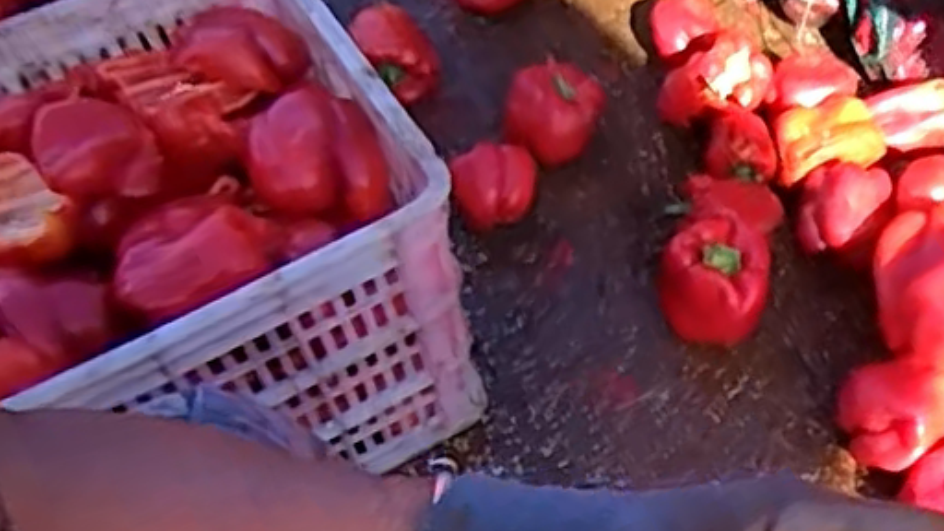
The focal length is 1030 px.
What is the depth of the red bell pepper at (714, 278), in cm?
92.4
